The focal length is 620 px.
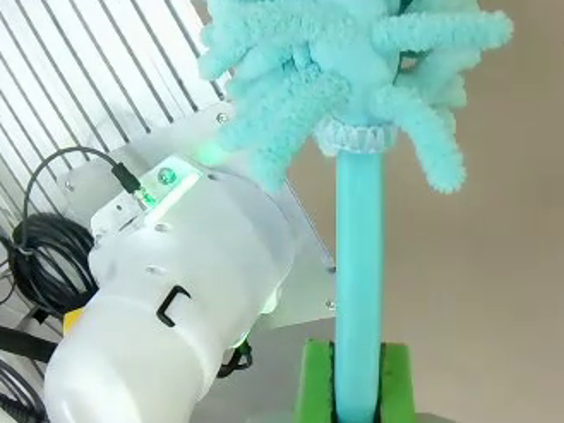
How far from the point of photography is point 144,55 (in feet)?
1.736

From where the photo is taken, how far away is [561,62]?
0.926 feet

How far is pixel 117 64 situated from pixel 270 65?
1.531 ft

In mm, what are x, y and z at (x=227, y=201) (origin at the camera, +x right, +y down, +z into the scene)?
(-48, -9, 544)

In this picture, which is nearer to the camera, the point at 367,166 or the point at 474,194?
the point at 367,166

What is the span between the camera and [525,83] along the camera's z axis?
0.296m

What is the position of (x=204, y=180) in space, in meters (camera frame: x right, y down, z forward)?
(-0.069, -0.028, 0.558)

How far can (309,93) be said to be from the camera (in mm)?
114

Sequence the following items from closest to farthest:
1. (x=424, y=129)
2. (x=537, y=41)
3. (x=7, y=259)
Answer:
(x=424, y=129) < (x=537, y=41) < (x=7, y=259)

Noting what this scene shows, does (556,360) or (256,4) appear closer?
(256,4)

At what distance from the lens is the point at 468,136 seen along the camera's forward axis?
32.5cm

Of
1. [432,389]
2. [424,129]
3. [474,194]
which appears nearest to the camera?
[424,129]

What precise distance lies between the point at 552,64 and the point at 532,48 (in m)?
0.013

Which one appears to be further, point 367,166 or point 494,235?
point 494,235

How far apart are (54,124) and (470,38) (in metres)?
0.588

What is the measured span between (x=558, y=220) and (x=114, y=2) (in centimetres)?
39.6

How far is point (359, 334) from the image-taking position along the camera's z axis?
4.95 inches

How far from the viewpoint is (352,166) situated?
4.74 inches

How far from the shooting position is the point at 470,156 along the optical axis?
0.332 m

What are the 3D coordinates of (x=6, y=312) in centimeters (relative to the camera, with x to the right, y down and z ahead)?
(-35.3, 13.0, 74.3)

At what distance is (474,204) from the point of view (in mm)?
348

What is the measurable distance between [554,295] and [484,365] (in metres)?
0.083

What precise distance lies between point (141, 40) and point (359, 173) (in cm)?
44.5
